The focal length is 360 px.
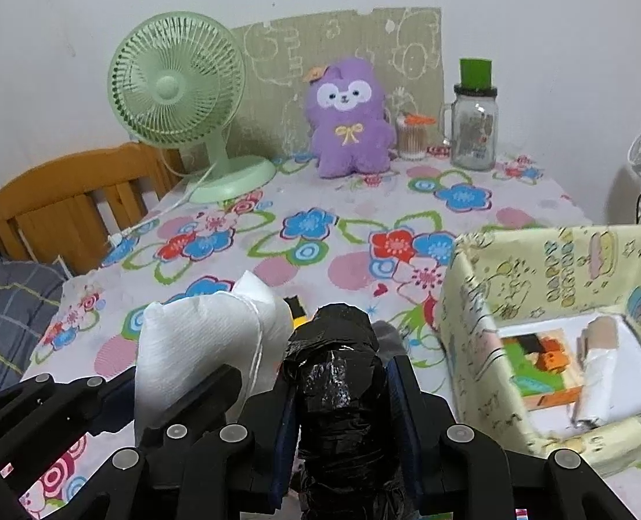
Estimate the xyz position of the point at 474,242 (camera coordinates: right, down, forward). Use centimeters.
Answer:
(9.9, -1.2, 21.6)

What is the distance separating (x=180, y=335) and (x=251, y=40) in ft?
2.116

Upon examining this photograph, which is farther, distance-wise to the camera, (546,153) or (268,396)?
(546,153)

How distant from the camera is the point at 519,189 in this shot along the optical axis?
0.473 meters

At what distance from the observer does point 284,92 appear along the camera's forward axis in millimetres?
640

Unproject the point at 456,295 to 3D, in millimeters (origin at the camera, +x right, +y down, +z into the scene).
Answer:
(84, 22, 210)

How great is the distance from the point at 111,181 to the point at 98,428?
31.30 inches

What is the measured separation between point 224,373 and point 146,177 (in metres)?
0.761

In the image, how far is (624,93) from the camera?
0.501 m

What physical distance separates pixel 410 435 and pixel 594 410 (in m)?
0.192

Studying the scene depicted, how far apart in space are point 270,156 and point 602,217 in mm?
810

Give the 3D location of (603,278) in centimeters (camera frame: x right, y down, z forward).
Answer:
(22.7, 1.2, 22.2)

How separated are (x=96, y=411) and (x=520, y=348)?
24.7 cm

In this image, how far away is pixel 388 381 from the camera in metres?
0.104

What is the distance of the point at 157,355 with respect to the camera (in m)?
0.117

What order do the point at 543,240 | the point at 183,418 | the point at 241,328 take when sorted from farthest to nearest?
the point at 543,240 > the point at 241,328 > the point at 183,418

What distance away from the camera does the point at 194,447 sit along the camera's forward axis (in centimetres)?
7.1

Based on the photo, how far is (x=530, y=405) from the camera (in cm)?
19.2

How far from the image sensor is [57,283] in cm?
82.4

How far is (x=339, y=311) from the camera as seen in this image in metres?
0.118

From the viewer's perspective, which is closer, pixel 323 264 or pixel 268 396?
pixel 268 396

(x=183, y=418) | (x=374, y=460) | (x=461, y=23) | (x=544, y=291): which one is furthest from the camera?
(x=461, y=23)

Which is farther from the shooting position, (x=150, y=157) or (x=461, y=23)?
(x=150, y=157)
